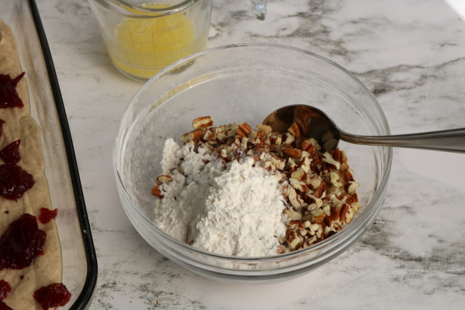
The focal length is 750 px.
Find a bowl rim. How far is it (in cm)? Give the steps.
Location: (270, 258)
Edge pixels: (115, 139), (384, 190)
Span in pixels = √((384 - 115)² + (190 - 139)²) = 274 px
Real span ≈ 16.6 cm
Depth = focal length × real span / span in pixels = 750 × 16.6 / 274 = 45.4 cm
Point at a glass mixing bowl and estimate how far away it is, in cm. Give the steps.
Location: (251, 103)
Edge pixels: (115, 149), (388, 133)
Span in pixels = √((388 - 115)² + (149 - 133)²) = 273 px
Real span ≈ 20.1 cm
Depth = focal length × real span / span in pixels = 750 × 20.1 / 273 = 55.2 cm
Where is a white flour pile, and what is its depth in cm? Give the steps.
Location: (220, 204)
Edge pixels: (163, 172), (283, 234)
Span in pixels = √((283 - 163)² + (234 - 172)²) = 135 px
Real span ≈ 8.7 cm
Depth = focal length × real span / span in pixels = 750 × 8.7 / 135 = 48.3 cm
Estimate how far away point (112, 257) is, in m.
0.522
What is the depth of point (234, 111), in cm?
57.8
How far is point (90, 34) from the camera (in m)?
0.643
